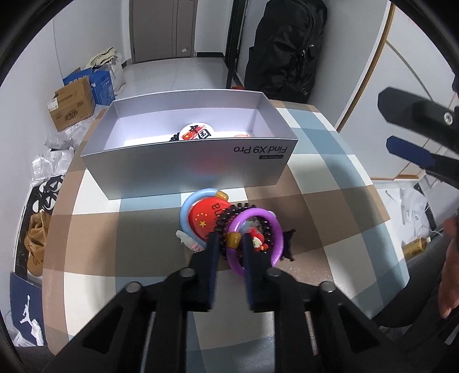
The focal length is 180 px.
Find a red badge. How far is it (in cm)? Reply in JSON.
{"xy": [203, 215], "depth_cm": 14.3}
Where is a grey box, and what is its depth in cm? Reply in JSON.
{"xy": [128, 166], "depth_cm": 12.1}
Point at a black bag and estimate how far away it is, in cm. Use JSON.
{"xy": [284, 53], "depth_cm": 32.9}
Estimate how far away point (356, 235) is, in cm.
15.7
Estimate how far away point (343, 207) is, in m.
0.177
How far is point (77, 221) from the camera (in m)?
0.128
